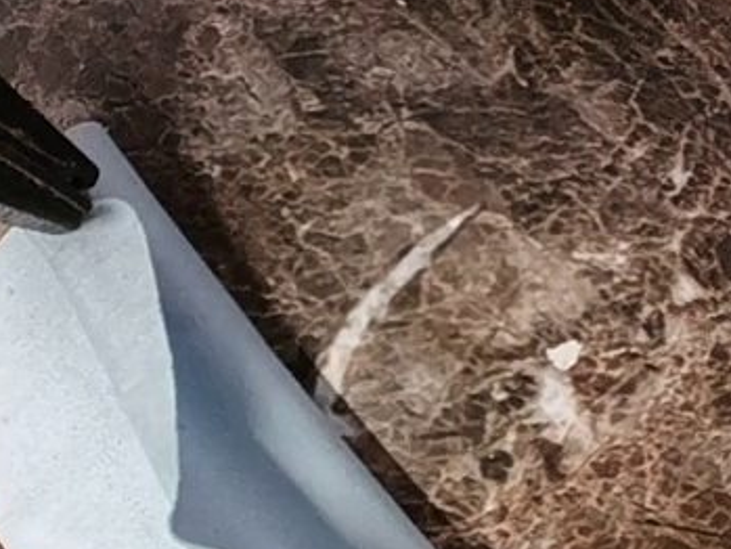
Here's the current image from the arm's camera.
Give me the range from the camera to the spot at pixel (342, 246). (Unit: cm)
13.4 cm
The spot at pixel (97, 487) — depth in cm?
13.5 cm
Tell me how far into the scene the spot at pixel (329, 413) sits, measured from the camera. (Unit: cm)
13.0 cm
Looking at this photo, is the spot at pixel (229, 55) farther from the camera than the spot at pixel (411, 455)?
yes
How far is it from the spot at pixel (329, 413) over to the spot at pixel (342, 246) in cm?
3.1 cm
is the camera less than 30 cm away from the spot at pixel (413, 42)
yes
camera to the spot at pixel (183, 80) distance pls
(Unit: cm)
14.9 cm
